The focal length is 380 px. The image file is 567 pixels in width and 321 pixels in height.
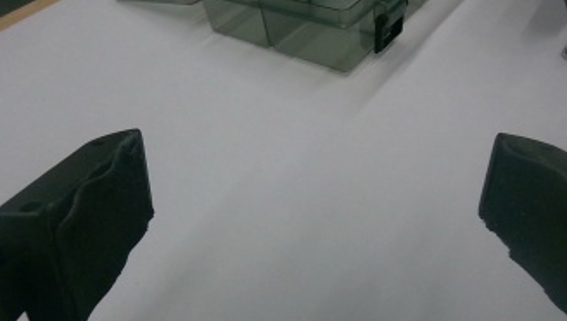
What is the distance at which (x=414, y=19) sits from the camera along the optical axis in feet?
0.87

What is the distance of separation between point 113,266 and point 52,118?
0.21m

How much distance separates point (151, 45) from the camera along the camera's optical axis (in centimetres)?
29.7

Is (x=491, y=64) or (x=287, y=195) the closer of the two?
(x=287, y=195)

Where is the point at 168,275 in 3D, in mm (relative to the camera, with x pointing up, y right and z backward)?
(-49, -49, -159)

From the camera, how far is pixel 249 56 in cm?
26.5

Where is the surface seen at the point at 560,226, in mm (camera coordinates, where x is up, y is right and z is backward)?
(-13, 53, -70)

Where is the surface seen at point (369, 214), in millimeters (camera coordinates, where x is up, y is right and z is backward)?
(-24, 37, -164)

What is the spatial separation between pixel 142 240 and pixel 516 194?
0.495 feet

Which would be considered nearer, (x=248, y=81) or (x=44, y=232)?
(x=44, y=232)

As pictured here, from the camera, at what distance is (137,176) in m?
0.09

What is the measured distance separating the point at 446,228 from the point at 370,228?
31 millimetres

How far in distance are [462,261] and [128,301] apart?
13.5cm

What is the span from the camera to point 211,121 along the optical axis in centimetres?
22.3

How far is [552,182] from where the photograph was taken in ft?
0.23

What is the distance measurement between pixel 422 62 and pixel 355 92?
49 millimetres

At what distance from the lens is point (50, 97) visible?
0.882ft

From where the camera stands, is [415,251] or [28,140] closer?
[415,251]

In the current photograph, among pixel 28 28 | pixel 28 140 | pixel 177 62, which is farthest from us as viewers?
pixel 28 28

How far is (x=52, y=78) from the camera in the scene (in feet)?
0.94

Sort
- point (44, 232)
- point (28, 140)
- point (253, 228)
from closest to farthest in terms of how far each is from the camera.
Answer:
1. point (44, 232)
2. point (253, 228)
3. point (28, 140)

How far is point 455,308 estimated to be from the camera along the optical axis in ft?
0.43

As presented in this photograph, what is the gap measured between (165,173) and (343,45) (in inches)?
4.88
